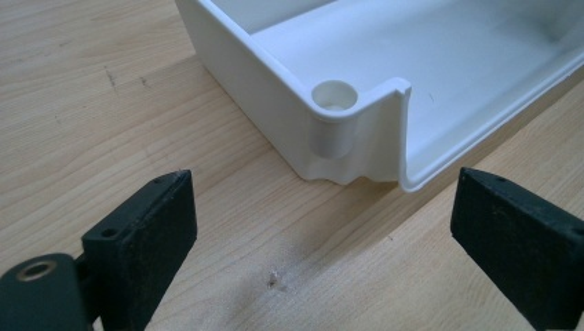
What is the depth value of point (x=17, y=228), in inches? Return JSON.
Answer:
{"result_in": 6.3}
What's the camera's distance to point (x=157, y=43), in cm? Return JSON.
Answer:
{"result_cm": 25.7}
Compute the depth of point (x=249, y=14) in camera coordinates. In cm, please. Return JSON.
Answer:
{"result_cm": 25.1}
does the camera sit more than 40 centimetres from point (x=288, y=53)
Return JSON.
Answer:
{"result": false}
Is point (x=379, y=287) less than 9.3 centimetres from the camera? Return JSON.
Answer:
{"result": false}
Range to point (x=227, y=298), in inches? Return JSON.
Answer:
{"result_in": 5.5}
